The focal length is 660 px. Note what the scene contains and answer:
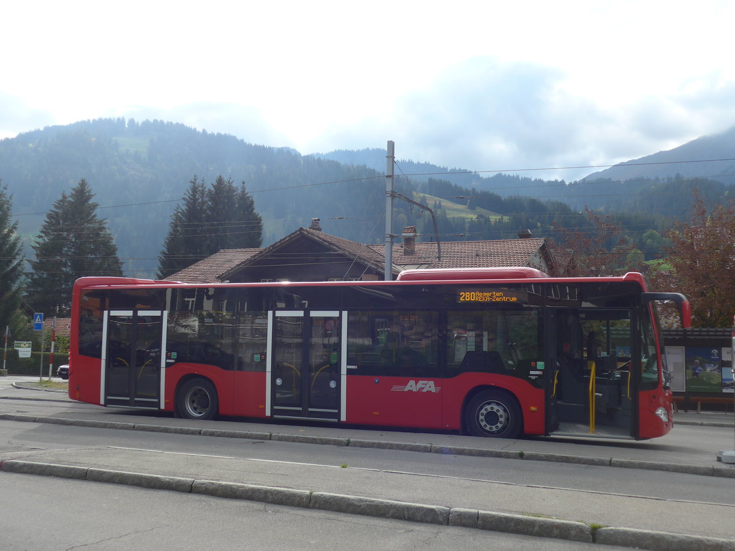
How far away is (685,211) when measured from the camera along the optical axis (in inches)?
1171

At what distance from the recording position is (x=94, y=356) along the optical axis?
51.0ft

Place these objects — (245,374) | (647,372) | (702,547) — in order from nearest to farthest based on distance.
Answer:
(702,547) → (647,372) → (245,374)

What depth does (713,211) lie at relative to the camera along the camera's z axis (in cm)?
2642

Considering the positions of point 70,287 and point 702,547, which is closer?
point 702,547

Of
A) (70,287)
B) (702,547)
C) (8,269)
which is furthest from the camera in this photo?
(70,287)

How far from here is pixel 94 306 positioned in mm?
15742

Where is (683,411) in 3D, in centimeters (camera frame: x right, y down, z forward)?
(975, 418, 2034)

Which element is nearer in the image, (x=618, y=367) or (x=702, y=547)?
(x=702, y=547)

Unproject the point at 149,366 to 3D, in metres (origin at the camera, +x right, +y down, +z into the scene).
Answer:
(-4.93, 2.06, 14.95)

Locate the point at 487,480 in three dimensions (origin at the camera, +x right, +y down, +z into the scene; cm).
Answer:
(147, 250, 805)

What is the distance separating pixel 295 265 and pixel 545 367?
26401 millimetres

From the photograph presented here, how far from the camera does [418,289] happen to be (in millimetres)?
12930

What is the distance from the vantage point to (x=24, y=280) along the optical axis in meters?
60.2

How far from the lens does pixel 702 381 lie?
66.4 ft

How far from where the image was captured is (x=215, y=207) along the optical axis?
249 feet

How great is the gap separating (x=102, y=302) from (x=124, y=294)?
2.24ft

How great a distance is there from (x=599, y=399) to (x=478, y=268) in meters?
3.35

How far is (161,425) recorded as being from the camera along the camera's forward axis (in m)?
12.8

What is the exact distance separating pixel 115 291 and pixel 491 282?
8821 millimetres

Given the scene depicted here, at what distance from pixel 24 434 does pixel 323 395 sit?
557cm

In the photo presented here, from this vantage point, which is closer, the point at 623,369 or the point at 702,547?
the point at 702,547

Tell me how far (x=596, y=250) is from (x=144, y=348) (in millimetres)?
28486
